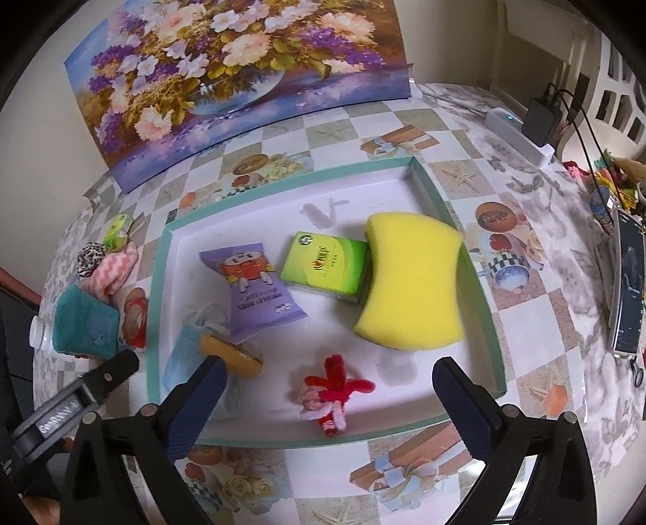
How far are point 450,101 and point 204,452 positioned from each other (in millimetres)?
590

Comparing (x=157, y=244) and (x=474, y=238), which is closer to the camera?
(x=474, y=238)

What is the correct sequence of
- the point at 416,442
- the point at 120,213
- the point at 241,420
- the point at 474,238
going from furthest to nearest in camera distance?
1. the point at 120,213
2. the point at 474,238
3. the point at 241,420
4. the point at 416,442

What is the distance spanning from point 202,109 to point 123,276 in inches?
11.38

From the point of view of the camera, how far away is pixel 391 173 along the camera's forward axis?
9.32 inches

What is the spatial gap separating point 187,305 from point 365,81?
407mm

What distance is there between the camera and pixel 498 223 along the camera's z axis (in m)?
0.21

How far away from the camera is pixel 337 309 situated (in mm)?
200

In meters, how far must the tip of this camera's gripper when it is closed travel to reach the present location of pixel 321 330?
0.07

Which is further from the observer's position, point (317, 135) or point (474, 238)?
point (317, 135)

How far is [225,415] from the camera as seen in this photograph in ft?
0.59

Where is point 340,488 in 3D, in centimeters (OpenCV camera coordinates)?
(1.0, 15.9, 14.6)

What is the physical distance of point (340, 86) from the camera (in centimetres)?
29.9

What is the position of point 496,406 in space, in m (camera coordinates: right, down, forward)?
(0.058, 0.042, 0.063)

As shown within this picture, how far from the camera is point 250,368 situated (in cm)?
16.6

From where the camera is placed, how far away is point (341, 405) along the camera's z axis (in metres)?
0.16

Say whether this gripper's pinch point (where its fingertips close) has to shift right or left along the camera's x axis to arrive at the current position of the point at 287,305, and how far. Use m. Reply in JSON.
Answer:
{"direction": "left", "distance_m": 0.034}

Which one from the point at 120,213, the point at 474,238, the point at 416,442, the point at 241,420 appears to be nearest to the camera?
the point at 416,442

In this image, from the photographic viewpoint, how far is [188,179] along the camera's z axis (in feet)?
1.06

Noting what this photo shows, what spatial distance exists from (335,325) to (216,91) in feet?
1.29

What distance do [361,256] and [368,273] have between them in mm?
14

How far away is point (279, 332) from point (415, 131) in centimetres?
30.1

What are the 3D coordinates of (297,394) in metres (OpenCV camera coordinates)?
(-0.023, 0.086, 0.180)

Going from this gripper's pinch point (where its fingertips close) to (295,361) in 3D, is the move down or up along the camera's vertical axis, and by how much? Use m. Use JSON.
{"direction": "down", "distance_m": 0.025}

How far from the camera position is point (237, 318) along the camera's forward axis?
172 millimetres

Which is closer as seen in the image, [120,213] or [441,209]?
[441,209]

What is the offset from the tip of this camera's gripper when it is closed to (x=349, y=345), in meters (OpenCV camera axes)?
(0.016, 0.011, 0.058)
